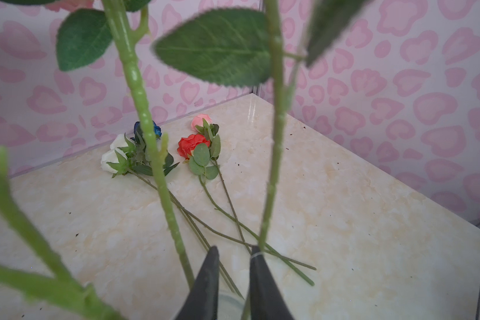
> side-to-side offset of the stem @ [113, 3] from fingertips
Left 4.6 cm.
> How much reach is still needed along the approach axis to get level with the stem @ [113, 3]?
Around 3.1 cm.
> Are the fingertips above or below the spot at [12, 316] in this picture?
Above.
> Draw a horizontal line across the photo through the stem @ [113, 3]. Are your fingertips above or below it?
Below.
